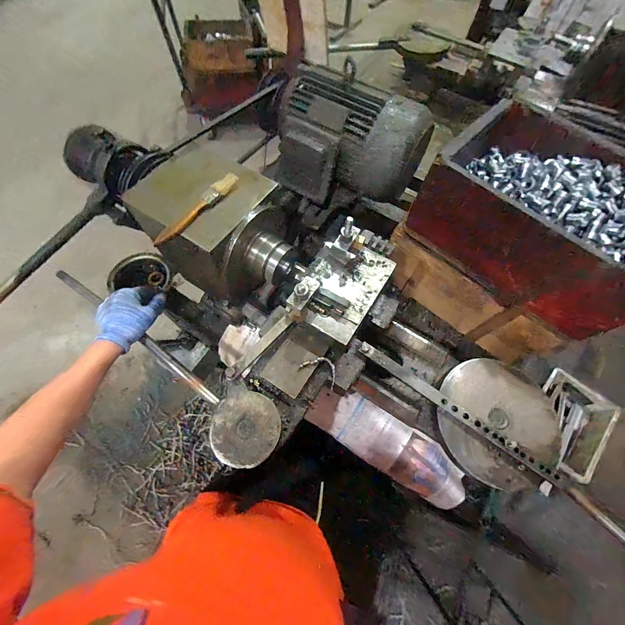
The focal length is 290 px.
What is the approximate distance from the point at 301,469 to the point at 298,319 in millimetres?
302

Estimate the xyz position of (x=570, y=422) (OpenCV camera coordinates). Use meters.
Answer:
(0.497, 0.211, 0.555)

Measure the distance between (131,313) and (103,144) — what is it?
0.282 meters

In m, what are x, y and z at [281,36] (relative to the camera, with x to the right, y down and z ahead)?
(-0.080, -0.707, 0.738)

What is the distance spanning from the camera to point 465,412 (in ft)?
1.447

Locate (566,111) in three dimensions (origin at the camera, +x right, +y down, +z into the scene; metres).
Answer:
(0.579, -0.458, 0.657)

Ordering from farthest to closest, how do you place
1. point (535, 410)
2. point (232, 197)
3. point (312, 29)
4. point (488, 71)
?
point (488, 71)
point (312, 29)
point (232, 197)
point (535, 410)

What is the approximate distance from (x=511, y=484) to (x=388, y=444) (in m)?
0.186

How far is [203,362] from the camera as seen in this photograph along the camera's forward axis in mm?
688

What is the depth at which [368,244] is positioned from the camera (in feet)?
1.779

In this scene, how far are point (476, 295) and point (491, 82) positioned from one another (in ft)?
2.503

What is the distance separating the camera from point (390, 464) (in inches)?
20.80

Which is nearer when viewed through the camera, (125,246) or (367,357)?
(367,357)

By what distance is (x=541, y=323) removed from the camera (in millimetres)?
487

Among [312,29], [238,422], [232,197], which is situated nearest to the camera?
[238,422]

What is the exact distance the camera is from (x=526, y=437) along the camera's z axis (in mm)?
441

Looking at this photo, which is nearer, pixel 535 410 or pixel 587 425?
pixel 535 410

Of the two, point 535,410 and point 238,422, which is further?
point 535,410

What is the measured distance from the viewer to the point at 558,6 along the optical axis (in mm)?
1719

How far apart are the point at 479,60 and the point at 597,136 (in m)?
0.483

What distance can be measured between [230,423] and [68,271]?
44.4 cm

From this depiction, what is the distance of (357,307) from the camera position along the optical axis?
1.513ft

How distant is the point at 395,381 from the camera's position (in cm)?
51.1
